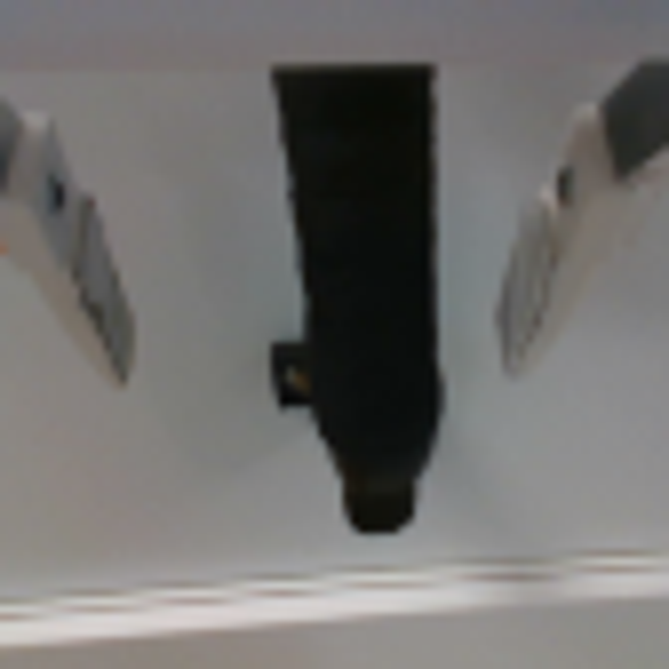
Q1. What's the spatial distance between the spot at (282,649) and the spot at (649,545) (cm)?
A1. Roughly 18.1 centimetres.

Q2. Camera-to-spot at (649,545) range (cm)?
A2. Roughly 40.1 centimetres.

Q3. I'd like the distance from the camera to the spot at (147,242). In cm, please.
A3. Roughly 30.0 centimetres.

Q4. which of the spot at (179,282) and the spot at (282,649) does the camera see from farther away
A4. The spot at (282,649).

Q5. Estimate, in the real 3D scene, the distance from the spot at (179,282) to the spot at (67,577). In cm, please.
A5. Roughly 17.1 centimetres.

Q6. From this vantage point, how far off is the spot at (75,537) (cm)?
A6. Roughly 38.0 centimetres.

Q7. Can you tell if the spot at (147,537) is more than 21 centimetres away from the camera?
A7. Yes.

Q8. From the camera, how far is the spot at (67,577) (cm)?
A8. Roughly 39.4 centimetres.

